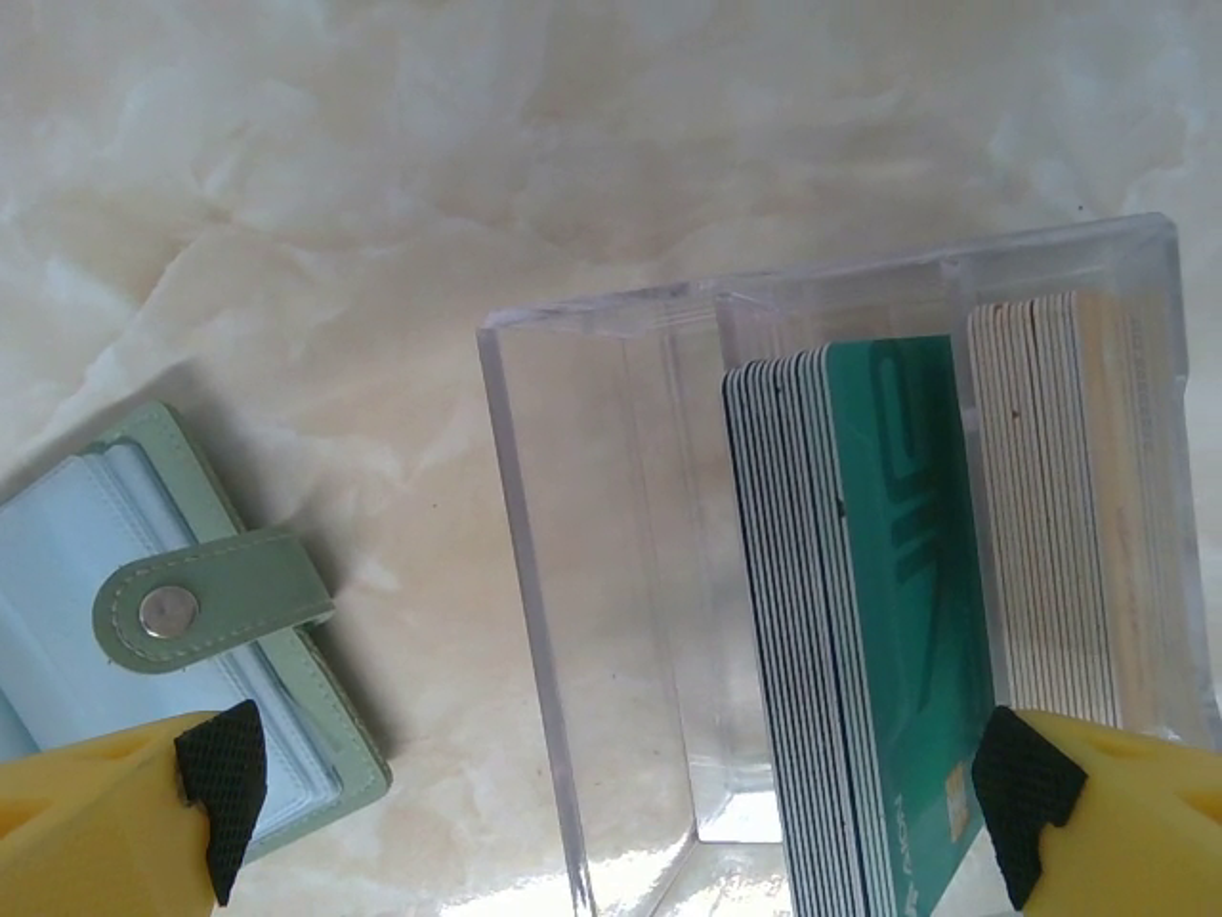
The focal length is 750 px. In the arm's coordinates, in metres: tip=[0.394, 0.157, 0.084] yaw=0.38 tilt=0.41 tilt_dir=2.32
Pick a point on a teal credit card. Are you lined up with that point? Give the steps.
Teal credit card: pixel (888, 390)
Spot straight below the gripper: (665, 600)
Gap right in the picture ≈ 0.037 m
Gap up in the picture ≈ 0.044 m
Picture right, in the arm's axes = (cos(yaw), sin(yaw)) = (cos(0.38), sin(0.38)) = (0.929, 0.371)
Picture up, in the arm's axes = (-sin(yaw), cos(yaw)) = (-0.371, 0.929)
Move = gap right · picture right + gap up · picture up = 0.037 · (0.929, 0.371) + 0.044 · (-0.371, 0.929) = (0.018, 0.055) m
Goal = tip + move = (0.394, 0.157) + (0.018, 0.055) = (0.412, 0.212) m
Distance to move = √(0.018² + 0.055²) = 0.058 m
Lined up (within 0.02 m)? 0.058 ≥ 0.02, so no
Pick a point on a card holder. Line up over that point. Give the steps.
Card holder: pixel (128, 539)
Spot straight below the gripper: (665, 600)
Gap right in the picture ≈ -0.123 m
Gap up in the picture ≈ 0.013 m
Picture right, in the arm's axes = (cos(yaw), sin(yaw)) = (cos(0.38), sin(0.38)) = (0.929, 0.371)
Picture up, in the arm's axes = (-sin(yaw), cos(yaw)) = (-0.371, 0.929)
Move = gap right · picture right + gap up · picture up = -0.123 · (0.929, 0.371) + 0.013 · (-0.371, 0.929) = (-0.119, -0.034) m
Goal = tip + move = (0.394, 0.157) + (-0.119, -0.034) = (0.275, 0.123) m
Distance to move = √((-0.119)² + (-0.034)²) = 0.124 m
Already lined up (within 0.02 m)? 0.124 ≥ 0.02, so no
